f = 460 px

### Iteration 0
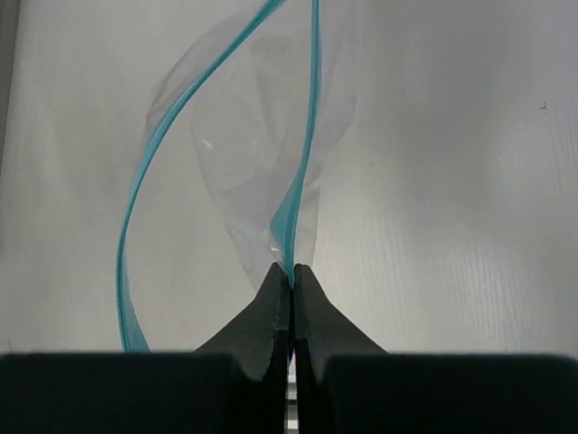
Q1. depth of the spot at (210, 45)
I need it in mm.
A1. 360 millimeters


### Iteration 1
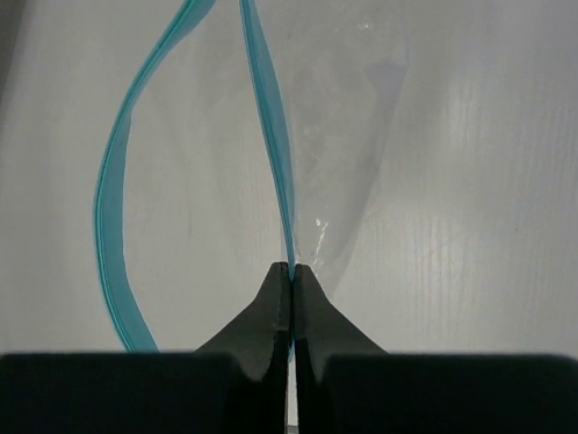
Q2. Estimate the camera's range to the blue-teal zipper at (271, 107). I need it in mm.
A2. 290 millimeters

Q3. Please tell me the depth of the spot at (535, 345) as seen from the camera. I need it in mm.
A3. 290 millimeters

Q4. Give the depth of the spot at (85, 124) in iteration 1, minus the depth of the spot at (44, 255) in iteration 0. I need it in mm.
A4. -153 millimeters

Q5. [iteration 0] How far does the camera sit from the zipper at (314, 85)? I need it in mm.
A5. 333 millimeters

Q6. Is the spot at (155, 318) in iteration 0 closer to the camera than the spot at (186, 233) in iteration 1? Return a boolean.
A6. false

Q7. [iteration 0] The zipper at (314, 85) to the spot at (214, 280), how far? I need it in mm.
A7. 192 millimeters

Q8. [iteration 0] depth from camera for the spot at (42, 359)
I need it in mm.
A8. 35 millimeters

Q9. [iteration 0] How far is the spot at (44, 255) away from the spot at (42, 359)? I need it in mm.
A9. 506 millimeters

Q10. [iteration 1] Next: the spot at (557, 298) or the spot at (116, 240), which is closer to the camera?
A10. the spot at (557, 298)

